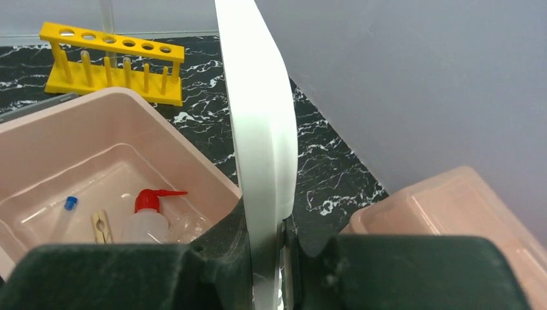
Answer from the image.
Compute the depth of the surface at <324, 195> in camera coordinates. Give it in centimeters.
I'd say 59 cm.
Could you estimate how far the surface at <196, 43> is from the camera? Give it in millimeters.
734 mm, roughly.
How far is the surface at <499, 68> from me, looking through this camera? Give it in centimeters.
The surface at <499, 68> sits about 44 cm away.
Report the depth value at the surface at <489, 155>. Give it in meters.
It's roughly 0.48 m from the lens.
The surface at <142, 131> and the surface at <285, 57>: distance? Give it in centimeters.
About 51 cm, straight-line.
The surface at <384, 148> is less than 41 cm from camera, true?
no
